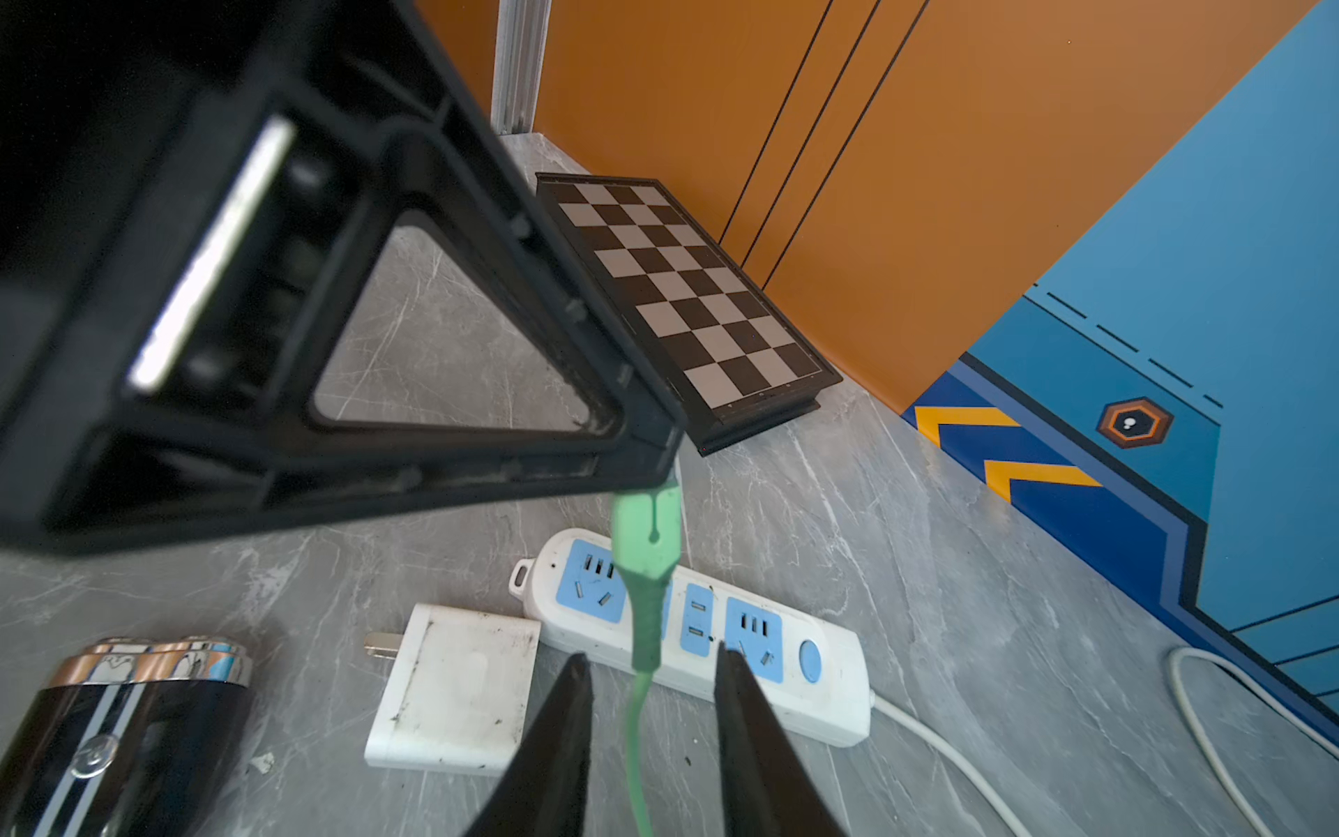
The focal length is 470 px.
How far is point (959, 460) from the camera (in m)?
0.502
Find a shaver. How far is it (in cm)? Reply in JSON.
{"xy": [123, 723], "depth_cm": 15.2}
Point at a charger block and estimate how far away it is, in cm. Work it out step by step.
Location: (458, 688)
Edge pixels: (387, 682), (526, 705)
Span in the image = √((526 - 387)² + (705 - 682)²) = 141 px
Physical span ≈ 5.5 cm
Distance = focal length · physical span / span in the image = 470 · 5.5 / 141 = 18.3 cm
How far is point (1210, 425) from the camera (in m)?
0.382
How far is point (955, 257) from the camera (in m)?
0.432
